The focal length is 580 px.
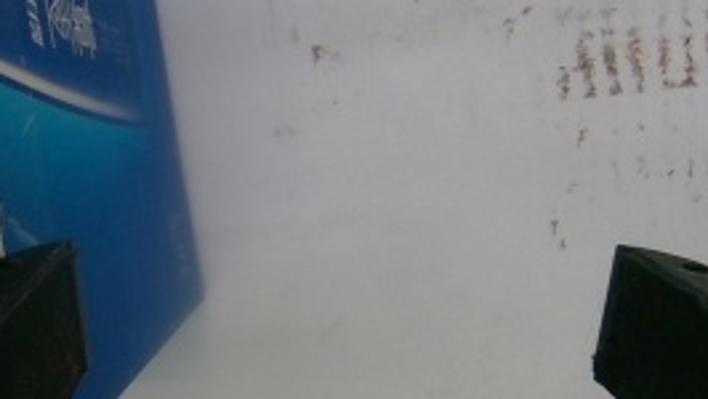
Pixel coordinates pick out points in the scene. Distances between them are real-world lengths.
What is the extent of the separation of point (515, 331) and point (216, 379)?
159 millimetres

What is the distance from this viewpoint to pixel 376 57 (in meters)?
0.285

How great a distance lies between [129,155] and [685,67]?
25.3 cm

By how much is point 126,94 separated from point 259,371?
0.538 ft

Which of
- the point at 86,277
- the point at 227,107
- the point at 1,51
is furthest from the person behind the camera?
the point at 227,107

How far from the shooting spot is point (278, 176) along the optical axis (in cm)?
29.2

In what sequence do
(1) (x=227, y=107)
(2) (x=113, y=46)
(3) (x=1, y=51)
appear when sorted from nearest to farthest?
1. (3) (x=1, y=51)
2. (2) (x=113, y=46)
3. (1) (x=227, y=107)

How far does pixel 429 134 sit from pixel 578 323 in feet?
0.403

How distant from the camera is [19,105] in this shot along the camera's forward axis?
140 millimetres

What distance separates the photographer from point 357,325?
0.303 meters

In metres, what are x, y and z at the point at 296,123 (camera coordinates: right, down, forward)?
(-0.029, -0.037, 0.288)

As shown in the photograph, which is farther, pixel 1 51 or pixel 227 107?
pixel 227 107

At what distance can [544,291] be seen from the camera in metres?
0.303

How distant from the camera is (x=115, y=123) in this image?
206 millimetres

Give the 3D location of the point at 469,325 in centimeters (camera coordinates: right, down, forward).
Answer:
(5.9, 6.6, 30.5)

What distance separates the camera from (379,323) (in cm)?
30.3

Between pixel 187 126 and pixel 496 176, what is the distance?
0.510 ft

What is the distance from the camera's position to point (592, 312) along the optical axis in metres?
0.306

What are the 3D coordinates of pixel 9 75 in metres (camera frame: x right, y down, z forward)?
(-0.087, -0.031, 0.137)

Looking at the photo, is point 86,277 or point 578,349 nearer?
point 86,277

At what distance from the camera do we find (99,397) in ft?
0.556

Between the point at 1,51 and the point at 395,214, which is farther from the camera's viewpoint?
the point at 395,214

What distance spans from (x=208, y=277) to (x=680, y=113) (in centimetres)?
24.2
